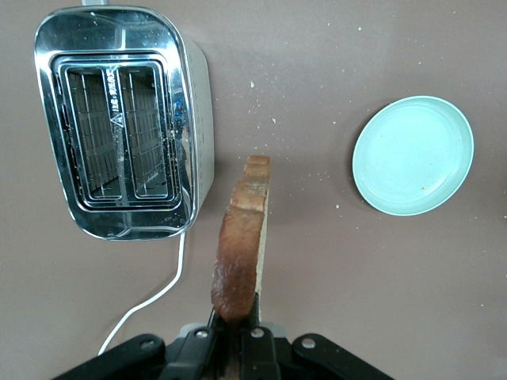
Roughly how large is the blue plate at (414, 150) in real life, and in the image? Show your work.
Real size ≈ 20.0 cm
Edge pixels: (367, 201), (458, 110)
Apparent size = √((458 − 367)² + (201 − 110)²) = 129 px
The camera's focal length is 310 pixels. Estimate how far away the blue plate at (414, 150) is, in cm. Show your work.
Depth = focal length × real size ÷ apparent size = 310 × 20.0 ÷ 129 = 48.1 cm
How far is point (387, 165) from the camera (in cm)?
52.0
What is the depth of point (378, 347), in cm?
64.3
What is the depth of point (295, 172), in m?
0.525
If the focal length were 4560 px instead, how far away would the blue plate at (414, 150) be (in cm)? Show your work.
Depth = focal length × real size ÷ apparent size = 4560 × 20.0 ÷ 129 = 707.0 cm
